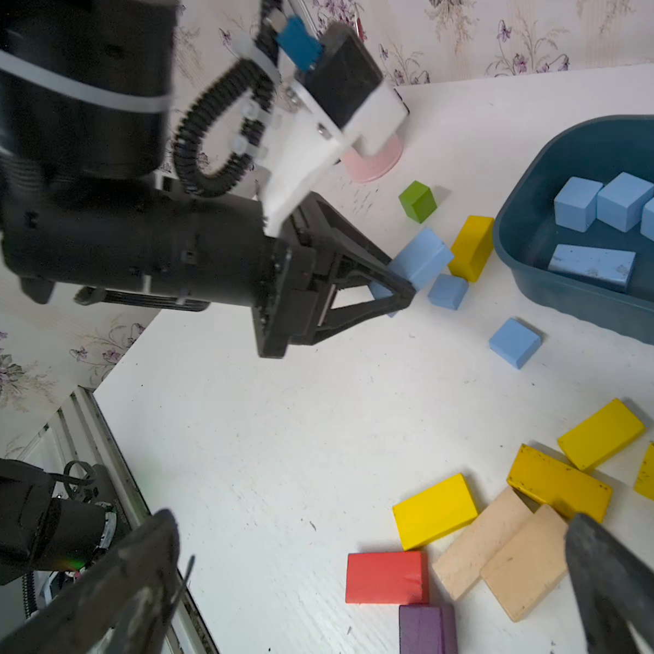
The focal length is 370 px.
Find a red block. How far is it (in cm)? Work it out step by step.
Pixel: (387, 577)
Edges: (346, 577), (428, 577)
Size in the image = 428 − 346 = 82 px
Physical size ≈ 6.2 cm
Distance = focal length × physical size ÷ size in the image = 370 × 6.2 ÷ 82 = 28.0 cm
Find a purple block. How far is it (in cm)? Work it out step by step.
Pixel: (427, 623)
Edges: (399, 629), (455, 629)
Size in the image = 455 − 399 = 56 px
Physical size ≈ 3.5 cm
Distance = focal length × physical size ÷ size in the image = 370 × 3.5 ÷ 56 = 23.1 cm
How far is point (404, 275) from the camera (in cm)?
24.1
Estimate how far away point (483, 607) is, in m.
0.24
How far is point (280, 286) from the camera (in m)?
0.19
